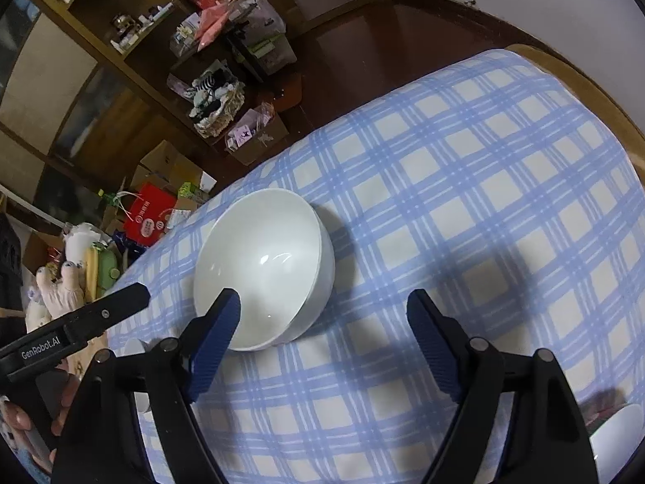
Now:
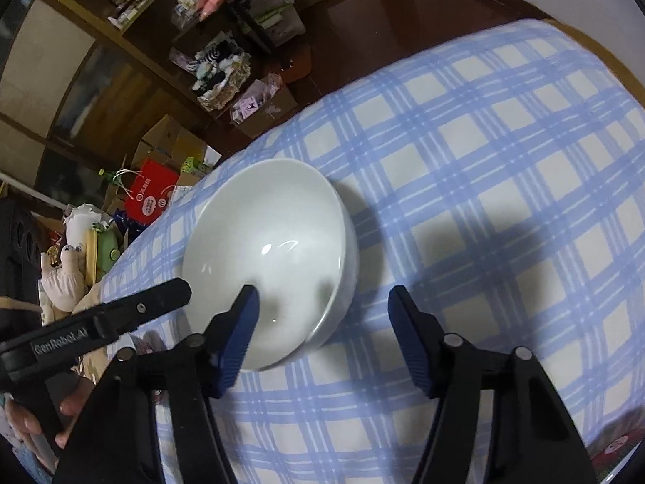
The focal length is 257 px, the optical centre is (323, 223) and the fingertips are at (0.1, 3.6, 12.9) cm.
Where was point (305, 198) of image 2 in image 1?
[293, 220]
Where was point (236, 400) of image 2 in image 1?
[236, 390]
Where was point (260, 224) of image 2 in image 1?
[258, 240]
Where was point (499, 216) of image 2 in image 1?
[447, 227]
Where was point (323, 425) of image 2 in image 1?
[311, 405]
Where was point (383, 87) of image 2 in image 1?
[357, 126]
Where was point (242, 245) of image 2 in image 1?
[245, 257]
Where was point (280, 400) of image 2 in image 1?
[275, 385]
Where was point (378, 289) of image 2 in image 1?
[351, 289]
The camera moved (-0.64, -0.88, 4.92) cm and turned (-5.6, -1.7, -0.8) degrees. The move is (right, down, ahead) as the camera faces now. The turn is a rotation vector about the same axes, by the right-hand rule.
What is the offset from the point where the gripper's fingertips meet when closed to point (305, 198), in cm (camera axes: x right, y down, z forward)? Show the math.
Match in image 1: (293, 220)
Lens distortion: small
Corrected for the turn = (293, 220) rotated by (5.6, 1.7, 0.8) degrees = (301, 194)
Disparity in x = 301 − 305 = -4 px, too small to triangulate
Depth ≈ 16.5 cm
Right of the camera = (x − centre x) × depth ÷ focal length = (305 − 323) × 16.5 ÷ 257 = -1.2 cm
Down from the camera = (y − centre y) × depth ÷ focal length = (198 − 223) × 16.5 ÷ 257 = -1.6 cm
Offset = (right, down, depth) − fingertips = (-1.2, -1.6, 16.5) − (0.1, 3.6, 12.9) = (-1.3, -5.2, 3.6) cm
Between the fingers? no
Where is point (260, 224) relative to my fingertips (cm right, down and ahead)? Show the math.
Match in image 1: (258, 240)
Lens distortion: small
Corrected for the turn = (258, 240) rotated by (5.6, 1.7, 0.8) degrees = (266, 214)
Disparity in y = 214 − 224 = -10 px
Pixels from centre = 214 − 223 = -9 px
Depth = (focal length × move down − pixels from centre × move ahead) ÷ disparity = (257 × (-0.88) − (-9) × 4.92) ÷ (-10) = (-226.16 − (-44.28)) ÷ (-10) = -181.88 ÷ (-10) = 18.2 cm
Right of the camera ≈ -4.6 cm
Down from the camera ≈ 0.0 cm
Offset = (right, down, depth) − fingertips = (-4.6, 0.0, 18.2) − (0.1, 3.6, 12.9) = (-4.7, -3.6, 5.3) cm
Between the fingers? no
